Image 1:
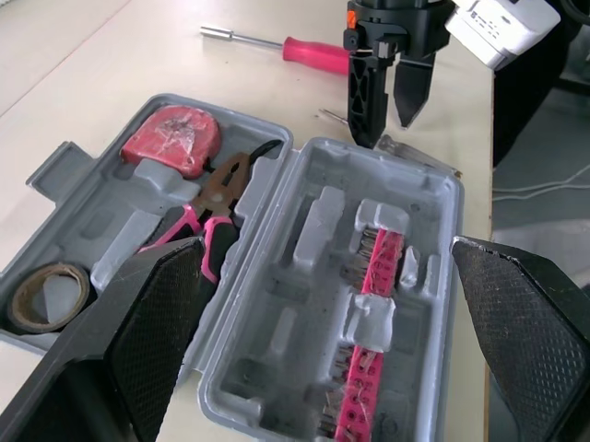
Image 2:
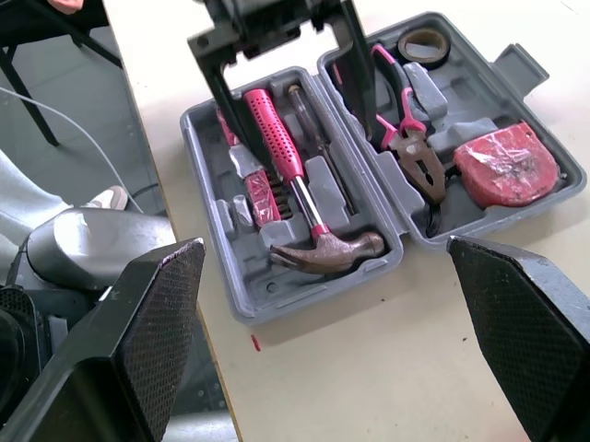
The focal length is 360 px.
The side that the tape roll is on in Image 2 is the right.
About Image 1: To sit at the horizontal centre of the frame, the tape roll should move right.
